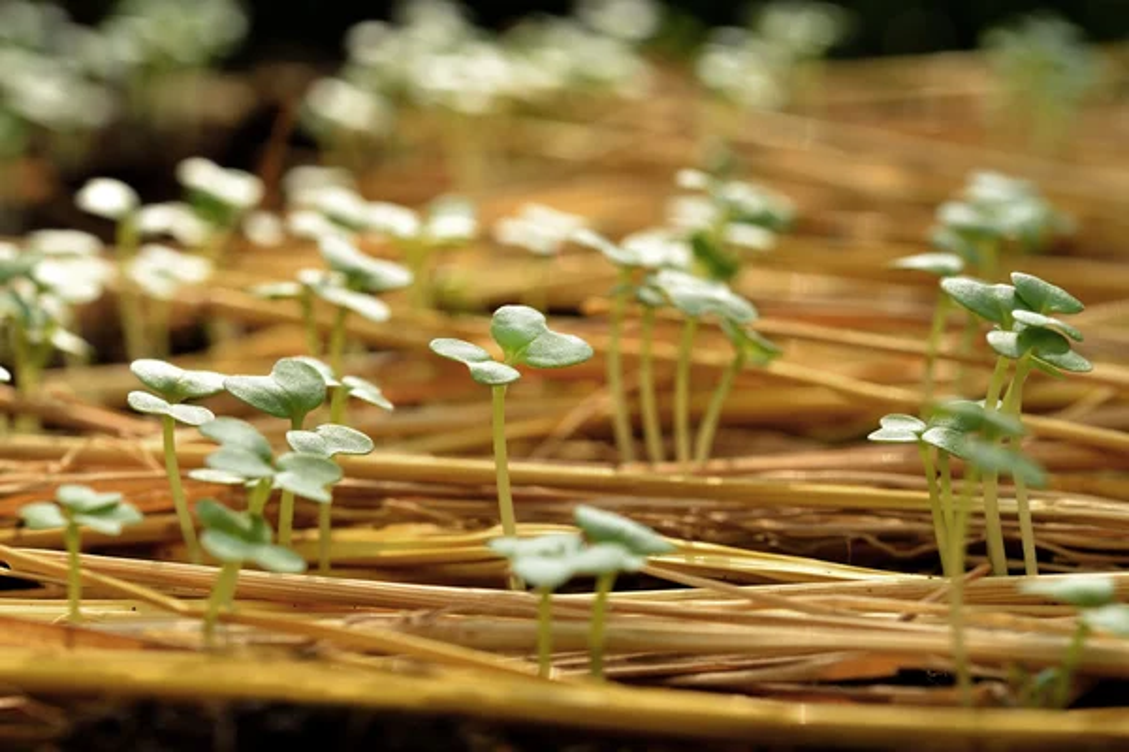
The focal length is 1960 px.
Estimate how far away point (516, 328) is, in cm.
30.0
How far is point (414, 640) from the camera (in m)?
0.276
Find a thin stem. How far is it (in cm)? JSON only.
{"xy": [618, 371], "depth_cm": 36.3}
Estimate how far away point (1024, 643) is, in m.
0.273
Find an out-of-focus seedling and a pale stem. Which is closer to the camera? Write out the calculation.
Out-of-focus seedling: at (175, 414), depth ≈ 28.8 cm
Pale stem: at (683, 391), depth ≈ 35.3 cm
Compare the depths: 28.8 < 35.3
Closer: out-of-focus seedling
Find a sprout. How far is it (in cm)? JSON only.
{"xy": [495, 375], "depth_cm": 28.9}
